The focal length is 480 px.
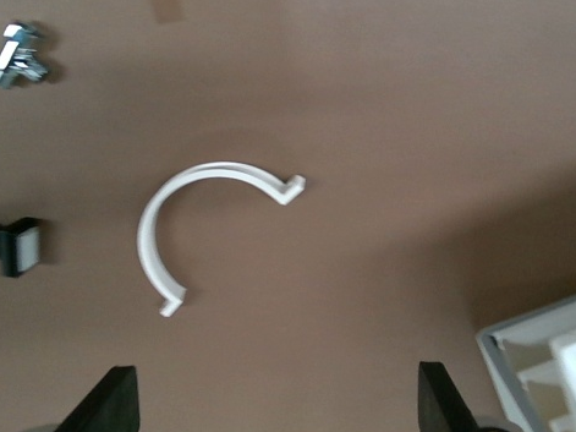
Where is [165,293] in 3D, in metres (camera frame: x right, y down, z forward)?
(-0.121, 0.076, 0.480)

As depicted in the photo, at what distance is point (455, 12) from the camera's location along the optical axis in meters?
0.395

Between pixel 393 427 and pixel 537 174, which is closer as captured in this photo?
pixel 537 174

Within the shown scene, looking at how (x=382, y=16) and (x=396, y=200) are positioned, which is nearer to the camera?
(x=382, y=16)

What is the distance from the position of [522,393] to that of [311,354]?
21.8cm

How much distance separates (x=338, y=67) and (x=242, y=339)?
30.6 centimetres

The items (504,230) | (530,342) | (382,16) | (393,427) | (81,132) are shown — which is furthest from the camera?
(393,427)

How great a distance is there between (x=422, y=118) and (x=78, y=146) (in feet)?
1.046

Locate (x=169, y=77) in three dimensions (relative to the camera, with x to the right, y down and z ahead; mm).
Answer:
(-104, -122, 417)

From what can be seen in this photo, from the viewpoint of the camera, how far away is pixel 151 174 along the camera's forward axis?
45.3 cm

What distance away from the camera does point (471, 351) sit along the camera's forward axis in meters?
0.541

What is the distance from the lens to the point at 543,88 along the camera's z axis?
1.383 feet

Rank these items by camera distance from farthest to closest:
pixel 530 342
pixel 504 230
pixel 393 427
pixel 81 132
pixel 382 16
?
pixel 393 427 → pixel 530 342 → pixel 504 230 → pixel 81 132 → pixel 382 16

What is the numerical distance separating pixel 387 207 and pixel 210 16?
0.240 meters

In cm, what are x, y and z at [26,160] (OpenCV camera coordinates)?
(-24.2, -5.1, 44.6)

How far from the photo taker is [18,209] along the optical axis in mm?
466

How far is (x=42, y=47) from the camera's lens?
405 millimetres

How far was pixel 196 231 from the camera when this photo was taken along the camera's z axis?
47.7 centimetres

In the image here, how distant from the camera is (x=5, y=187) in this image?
457 millimetres

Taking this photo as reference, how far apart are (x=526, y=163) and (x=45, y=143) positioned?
1.496 ft

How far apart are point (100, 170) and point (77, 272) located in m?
0.115

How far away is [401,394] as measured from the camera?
56.5cm

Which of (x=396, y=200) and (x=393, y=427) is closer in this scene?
(x=396, y=200)
